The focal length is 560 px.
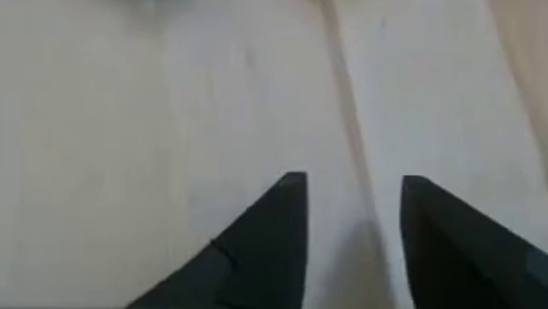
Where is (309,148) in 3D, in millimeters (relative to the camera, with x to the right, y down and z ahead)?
(8, -2, 127)

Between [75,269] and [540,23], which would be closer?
[75,269]

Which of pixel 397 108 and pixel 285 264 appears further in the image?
pixel 397 108

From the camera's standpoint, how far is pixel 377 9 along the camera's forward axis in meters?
0.144

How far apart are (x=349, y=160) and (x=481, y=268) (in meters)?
0.061

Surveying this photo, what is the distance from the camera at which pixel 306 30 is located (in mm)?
139

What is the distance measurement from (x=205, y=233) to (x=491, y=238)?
61 mm

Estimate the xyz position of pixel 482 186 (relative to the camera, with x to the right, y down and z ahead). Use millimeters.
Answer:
(49, 7, 129)

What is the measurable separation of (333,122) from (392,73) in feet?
0.069

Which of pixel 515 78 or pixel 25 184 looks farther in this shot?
pixel 515 78

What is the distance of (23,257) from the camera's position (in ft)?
0.368

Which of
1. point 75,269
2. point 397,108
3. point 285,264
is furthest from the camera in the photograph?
point 397,108

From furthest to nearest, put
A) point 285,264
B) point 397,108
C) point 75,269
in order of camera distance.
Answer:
point 397,108 > point 75,269 > point 285,264

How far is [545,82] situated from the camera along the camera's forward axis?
142mm

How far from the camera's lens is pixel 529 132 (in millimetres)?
136

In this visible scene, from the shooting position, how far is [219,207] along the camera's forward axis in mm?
120

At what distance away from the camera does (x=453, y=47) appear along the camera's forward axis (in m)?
0.142

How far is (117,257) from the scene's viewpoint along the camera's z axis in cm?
11.4

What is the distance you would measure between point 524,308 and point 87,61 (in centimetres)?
10.5

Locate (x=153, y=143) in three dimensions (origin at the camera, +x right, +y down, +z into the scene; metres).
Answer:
(-0.026, -0.003, 0.124)

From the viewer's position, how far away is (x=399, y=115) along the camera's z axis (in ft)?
0.437

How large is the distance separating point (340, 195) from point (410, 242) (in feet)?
0.098

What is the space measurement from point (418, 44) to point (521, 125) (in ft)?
0.107
